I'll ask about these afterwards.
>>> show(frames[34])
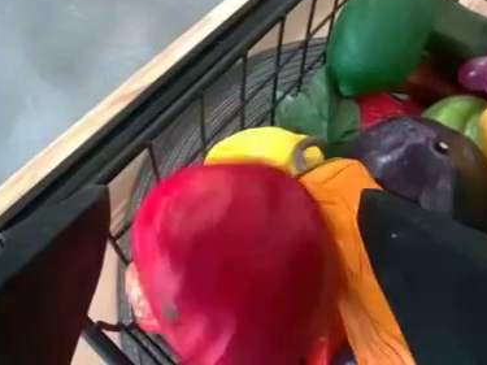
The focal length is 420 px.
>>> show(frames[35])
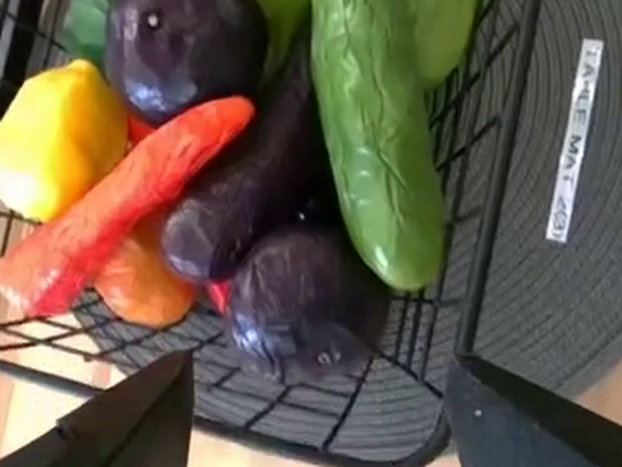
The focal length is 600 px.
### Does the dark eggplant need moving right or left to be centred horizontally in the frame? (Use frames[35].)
Right

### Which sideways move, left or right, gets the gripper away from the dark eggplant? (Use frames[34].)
Left

